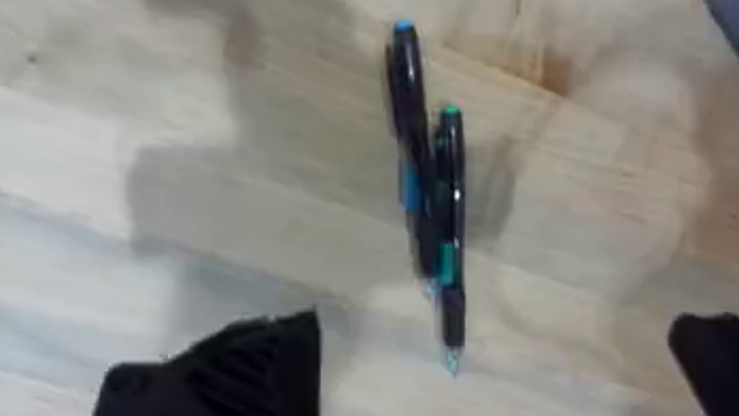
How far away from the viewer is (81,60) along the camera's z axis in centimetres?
35.4

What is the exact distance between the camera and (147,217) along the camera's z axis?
376 mm

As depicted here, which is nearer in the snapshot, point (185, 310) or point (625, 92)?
point (185, 310)

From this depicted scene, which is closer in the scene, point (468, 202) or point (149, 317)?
point (149, 317)

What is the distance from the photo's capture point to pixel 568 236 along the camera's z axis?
433mm

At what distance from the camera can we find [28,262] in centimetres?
36.7

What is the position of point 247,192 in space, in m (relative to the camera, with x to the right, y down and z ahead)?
(-0.061, -0.008, 0.385)

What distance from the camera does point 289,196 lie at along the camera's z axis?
1.281ft

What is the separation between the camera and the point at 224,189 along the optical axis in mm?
382

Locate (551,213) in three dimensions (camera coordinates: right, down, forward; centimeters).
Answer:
(9.8, 0.4, 42.7)

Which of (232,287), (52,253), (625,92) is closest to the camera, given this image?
(52,253)

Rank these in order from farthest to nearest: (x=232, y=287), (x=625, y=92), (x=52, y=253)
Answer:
(x=625, y=92)
(x=232, y=287)
(x=52, y=253)

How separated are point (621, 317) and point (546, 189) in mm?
93

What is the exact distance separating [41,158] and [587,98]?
27.5 centimetres

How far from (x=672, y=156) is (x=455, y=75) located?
13.3 centimetres

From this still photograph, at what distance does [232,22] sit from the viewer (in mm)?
366

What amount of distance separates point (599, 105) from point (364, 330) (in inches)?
6.75

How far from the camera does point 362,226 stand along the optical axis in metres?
0.40

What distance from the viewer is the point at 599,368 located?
1.502 feet

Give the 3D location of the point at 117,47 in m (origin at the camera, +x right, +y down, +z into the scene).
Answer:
(-0.116, -0.073, 0.357)

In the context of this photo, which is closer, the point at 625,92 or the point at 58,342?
the point at 58,342

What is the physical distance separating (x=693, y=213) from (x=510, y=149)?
0.388 ft

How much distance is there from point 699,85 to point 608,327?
0.461ft
